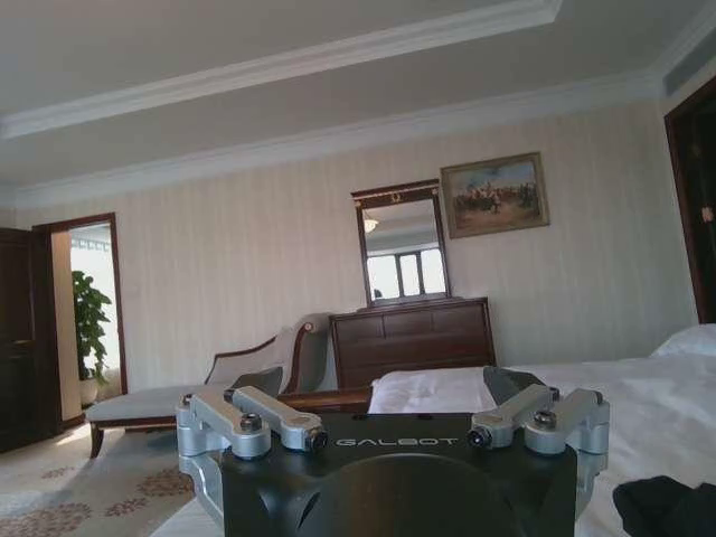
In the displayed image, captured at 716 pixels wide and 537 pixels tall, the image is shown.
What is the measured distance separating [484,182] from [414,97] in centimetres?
87.0

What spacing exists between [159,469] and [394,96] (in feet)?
10.049

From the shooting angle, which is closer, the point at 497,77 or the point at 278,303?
the point at 497,77

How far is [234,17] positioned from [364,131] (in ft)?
5.045

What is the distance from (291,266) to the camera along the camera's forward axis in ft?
12.446

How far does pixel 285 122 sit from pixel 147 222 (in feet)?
5.350

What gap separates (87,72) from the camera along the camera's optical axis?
2747mm

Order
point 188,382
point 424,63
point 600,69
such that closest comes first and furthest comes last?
point 424,63, point 600,69, point 188,382

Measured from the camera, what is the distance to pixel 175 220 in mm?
3996

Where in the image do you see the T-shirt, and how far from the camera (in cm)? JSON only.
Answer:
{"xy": [671, 507], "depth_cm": 38.8}

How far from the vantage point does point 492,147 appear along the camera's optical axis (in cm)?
356.1

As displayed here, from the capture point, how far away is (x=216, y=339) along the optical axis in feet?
12.691

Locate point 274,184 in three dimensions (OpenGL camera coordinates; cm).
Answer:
(-74.0, 79.3, -386.0)

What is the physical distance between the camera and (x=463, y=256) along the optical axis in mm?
3556

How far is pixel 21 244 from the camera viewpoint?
160.22 inches

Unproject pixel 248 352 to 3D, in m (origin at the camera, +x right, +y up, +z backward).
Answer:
(-0.931, -0.662, -3.722)

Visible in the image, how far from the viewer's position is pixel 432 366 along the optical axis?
309.6 centimetres

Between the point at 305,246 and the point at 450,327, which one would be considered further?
the point at 305,246
